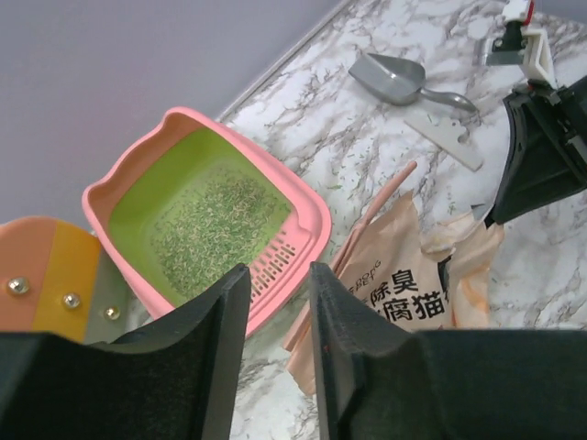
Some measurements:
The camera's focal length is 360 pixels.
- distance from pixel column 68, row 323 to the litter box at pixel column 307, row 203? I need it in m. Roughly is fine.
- approx. 0.36 metres
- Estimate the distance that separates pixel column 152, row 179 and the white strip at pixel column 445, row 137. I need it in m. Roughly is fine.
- approx. 0.50 metres
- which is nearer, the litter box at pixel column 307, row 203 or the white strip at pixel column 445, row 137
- the litter box
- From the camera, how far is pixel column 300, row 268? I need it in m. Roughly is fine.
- approx. 0.46 metres
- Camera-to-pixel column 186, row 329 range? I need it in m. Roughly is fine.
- approx. 0.08 metres
